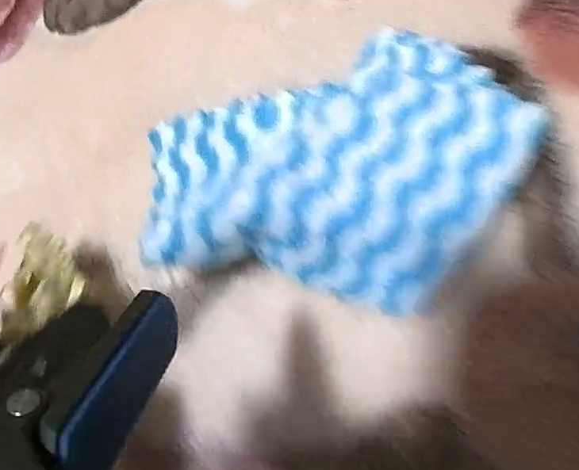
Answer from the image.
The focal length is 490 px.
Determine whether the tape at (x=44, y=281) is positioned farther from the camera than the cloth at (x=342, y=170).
yes
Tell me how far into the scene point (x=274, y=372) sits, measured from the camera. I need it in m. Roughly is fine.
approx. 0.17m
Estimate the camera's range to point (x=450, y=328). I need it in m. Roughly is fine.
approx. 0.15m
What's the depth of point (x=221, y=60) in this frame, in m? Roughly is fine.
approx. 0.22m
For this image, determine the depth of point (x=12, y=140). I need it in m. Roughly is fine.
approx. 0.33m
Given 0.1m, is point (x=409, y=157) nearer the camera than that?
no
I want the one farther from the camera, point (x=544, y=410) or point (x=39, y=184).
point (x=39, y=184)
